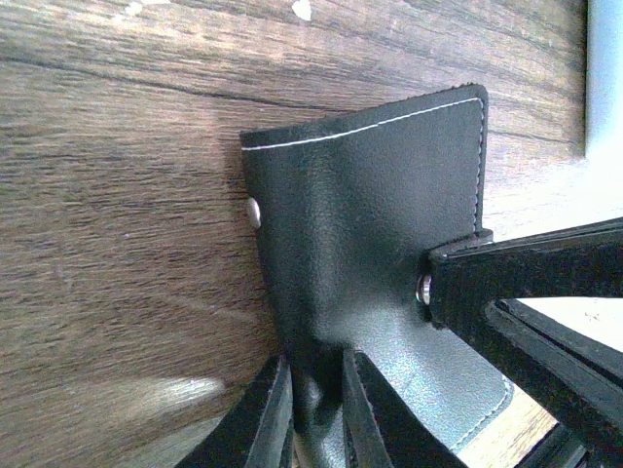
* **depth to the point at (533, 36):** 15.6 cm
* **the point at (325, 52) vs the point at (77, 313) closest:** The point at (77, 313)
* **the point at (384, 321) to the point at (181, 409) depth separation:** 2.2 cm
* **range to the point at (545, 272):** 7.4 cm
